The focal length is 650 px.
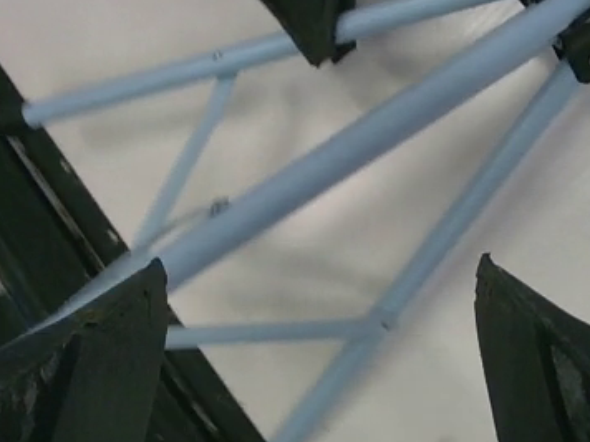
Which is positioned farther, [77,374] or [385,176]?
[385,176]

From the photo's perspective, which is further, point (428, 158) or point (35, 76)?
point (35, 76)

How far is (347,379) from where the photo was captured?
0.360 metres

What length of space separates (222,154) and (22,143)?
0.161 metres

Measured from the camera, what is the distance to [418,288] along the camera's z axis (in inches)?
12.96

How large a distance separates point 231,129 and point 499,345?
0.284m

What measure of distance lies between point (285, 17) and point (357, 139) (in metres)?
0.109

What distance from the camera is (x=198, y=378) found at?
0.406m

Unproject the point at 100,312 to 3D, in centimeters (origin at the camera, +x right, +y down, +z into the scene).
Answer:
(-3.4, 1.6, 11.6)

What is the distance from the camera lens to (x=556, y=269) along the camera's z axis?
310mm

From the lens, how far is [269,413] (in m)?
0.383

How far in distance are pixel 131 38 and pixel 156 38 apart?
0.019 metres

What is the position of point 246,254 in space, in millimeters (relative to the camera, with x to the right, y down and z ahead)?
(-28, 19, 385)

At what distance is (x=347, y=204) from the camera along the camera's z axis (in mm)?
357

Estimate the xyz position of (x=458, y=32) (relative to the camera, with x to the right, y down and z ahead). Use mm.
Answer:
(84, -97, 326)

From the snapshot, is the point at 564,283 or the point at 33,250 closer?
the point at 564,283

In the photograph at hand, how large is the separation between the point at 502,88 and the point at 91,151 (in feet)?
0.863

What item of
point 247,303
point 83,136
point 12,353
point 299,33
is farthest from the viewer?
point 83,136

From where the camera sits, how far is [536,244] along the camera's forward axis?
0.314m

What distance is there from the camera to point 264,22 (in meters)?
0.374

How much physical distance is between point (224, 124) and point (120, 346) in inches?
11.08

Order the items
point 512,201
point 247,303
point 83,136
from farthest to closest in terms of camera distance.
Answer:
point 83,136
point 247,303
point 512,201

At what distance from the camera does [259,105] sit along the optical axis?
0.378 m
